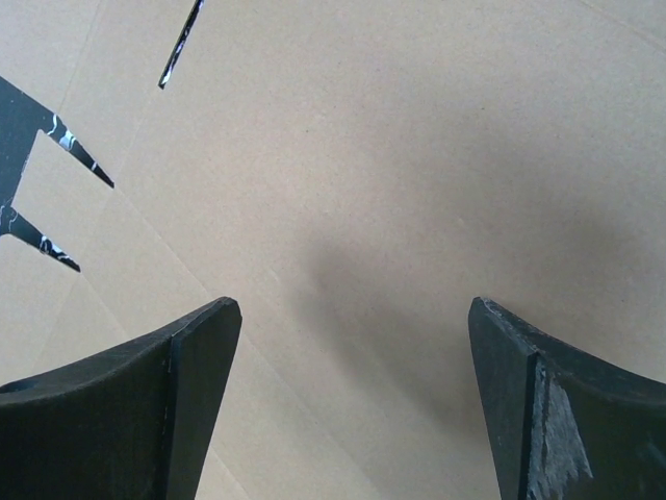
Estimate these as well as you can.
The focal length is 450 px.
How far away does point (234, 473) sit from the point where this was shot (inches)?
8.6 inches
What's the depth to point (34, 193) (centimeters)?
29.8 centimeters
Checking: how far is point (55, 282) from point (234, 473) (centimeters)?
16.5 centimeters
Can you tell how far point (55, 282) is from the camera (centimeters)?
28.9 centimeters
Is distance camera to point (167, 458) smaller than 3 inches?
no
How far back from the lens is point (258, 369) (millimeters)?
208 millimeters
